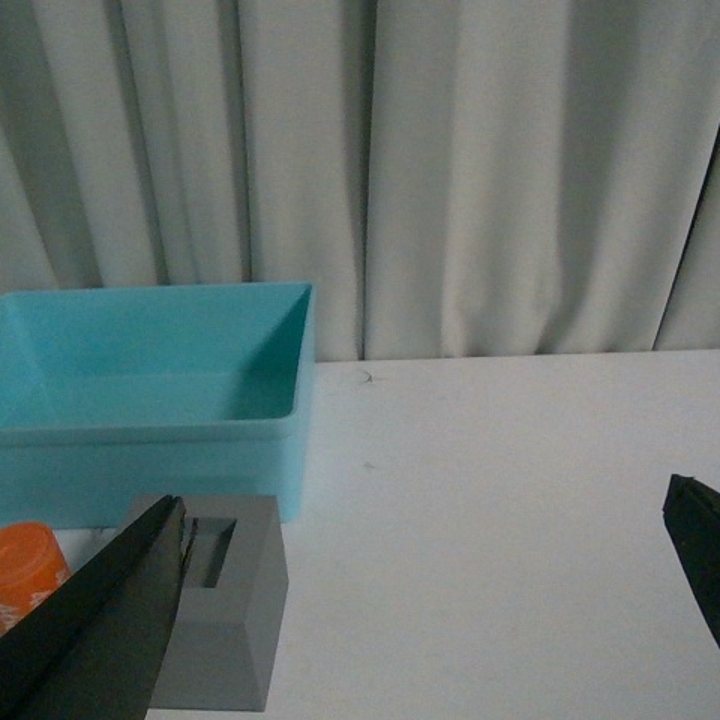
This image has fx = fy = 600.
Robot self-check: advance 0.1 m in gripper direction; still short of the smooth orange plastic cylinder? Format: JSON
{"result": true}
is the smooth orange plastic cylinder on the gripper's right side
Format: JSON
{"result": false}
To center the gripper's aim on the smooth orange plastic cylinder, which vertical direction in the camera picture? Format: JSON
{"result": "down"}
